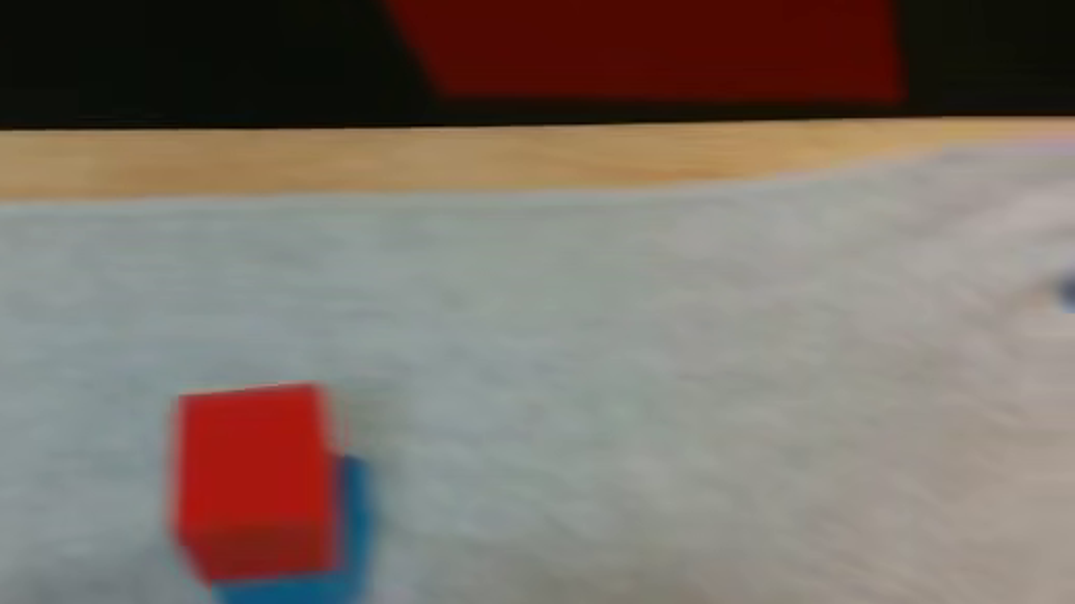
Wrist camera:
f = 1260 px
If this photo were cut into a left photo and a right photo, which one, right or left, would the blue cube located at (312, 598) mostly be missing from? right
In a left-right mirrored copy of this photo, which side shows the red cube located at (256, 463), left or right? right
